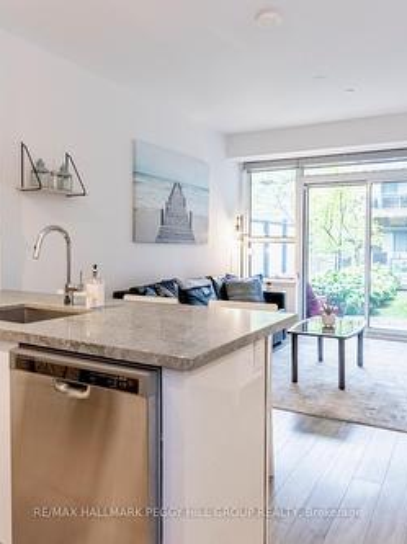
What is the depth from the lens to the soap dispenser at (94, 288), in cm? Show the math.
Opposite edges: (93, 264), (95, 307)
True size across the line of sight ≈ 20.2 cm
Size in pixels = √((95 - 93)² + (307 - 264)²) = 43 px
Focal length ≈ 460 px
Depth = focal length · true size / size in pixels = 460 · 20.2 / 43 = 216.1 cm
